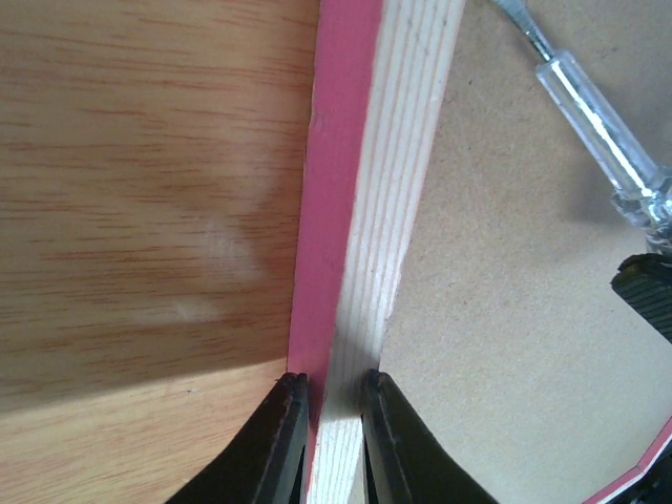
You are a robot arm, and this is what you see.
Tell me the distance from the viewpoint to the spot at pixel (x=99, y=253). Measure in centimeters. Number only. 7.1
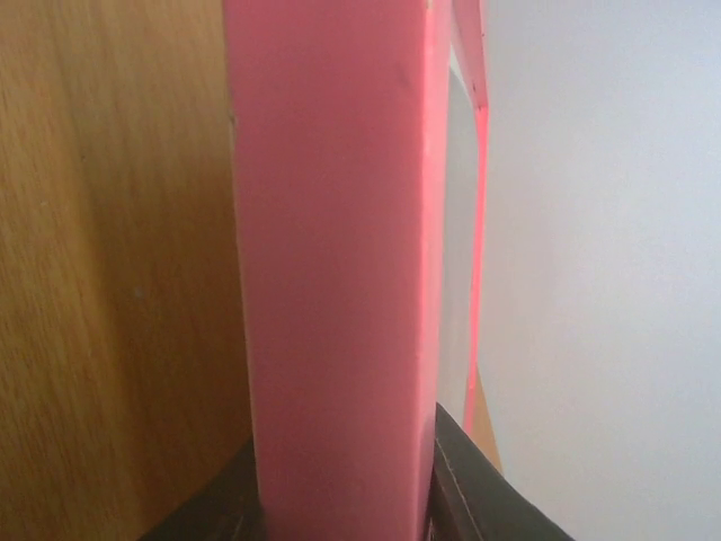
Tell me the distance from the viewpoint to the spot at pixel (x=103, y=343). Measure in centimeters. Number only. 15.3
